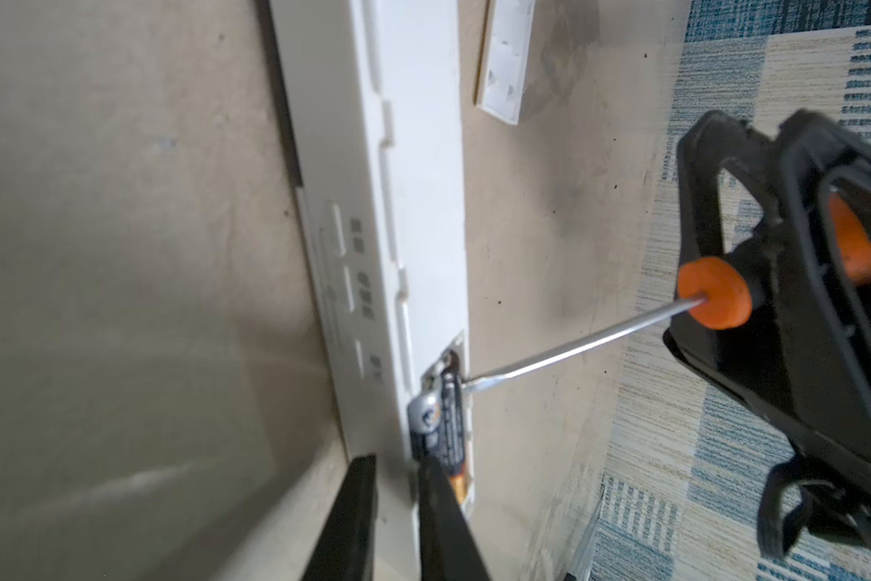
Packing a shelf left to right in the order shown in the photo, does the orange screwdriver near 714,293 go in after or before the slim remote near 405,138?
after
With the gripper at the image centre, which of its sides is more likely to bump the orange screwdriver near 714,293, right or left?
right
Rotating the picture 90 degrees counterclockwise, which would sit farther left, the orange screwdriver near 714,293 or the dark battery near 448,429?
the orange screwdriver
